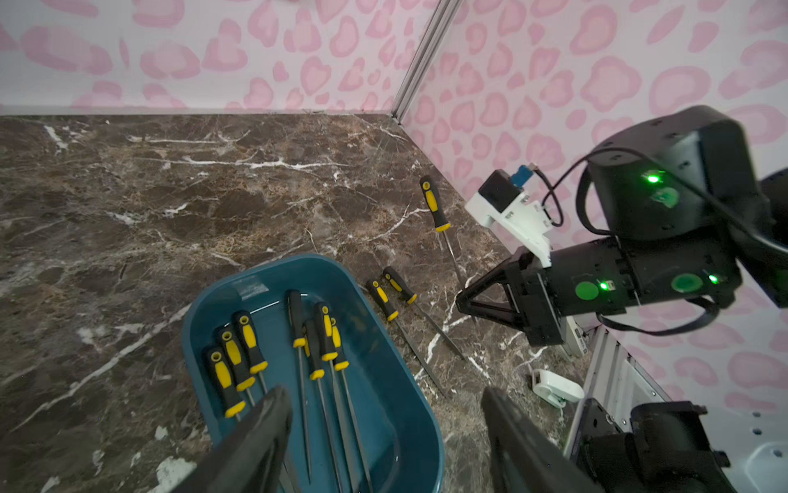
<question>How do I get my jaws over to the dark teal storage box at (x=398, y=425)? Need all three directions. (in cm)</question>
<answer>1.4 centimeters to the right / 20.8 centimeters down / 12.1 centimeters forward.</answer>
